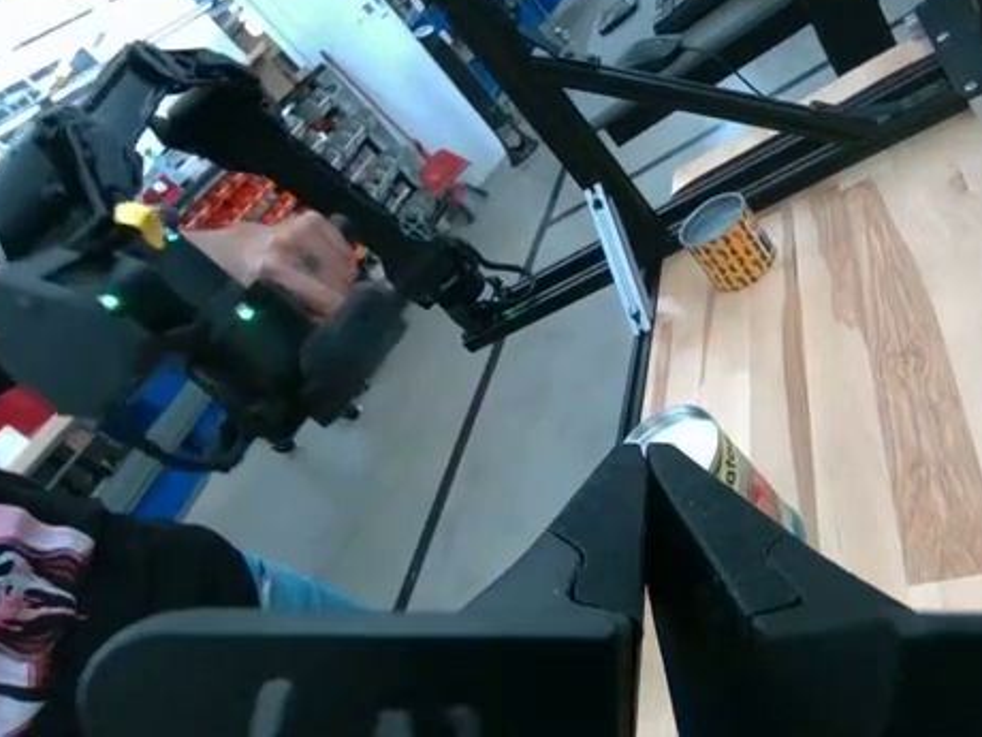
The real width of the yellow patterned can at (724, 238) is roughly 2 inches.
